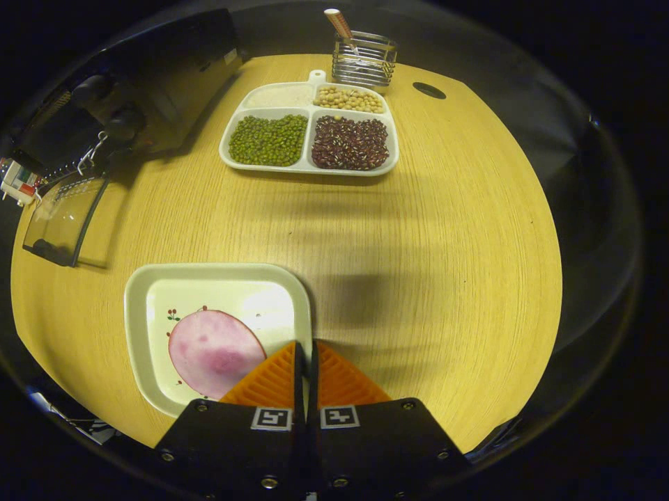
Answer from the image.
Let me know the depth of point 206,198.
0.168m
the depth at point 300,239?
0.165m
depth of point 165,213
0.161m
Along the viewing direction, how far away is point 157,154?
0.178m
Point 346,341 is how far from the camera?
0.149m
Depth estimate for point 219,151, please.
0.159m
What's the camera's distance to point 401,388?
0.141m
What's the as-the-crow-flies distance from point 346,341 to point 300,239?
0.092m
